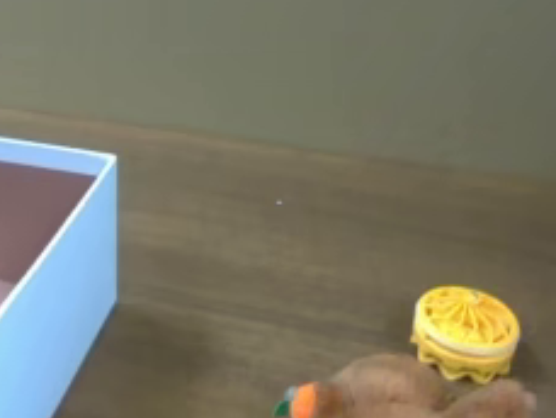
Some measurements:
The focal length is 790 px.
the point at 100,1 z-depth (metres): 0.61
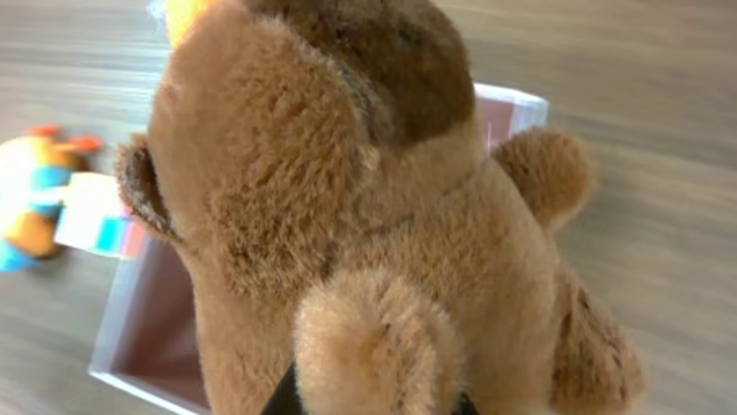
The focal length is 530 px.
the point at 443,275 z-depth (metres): 0.08
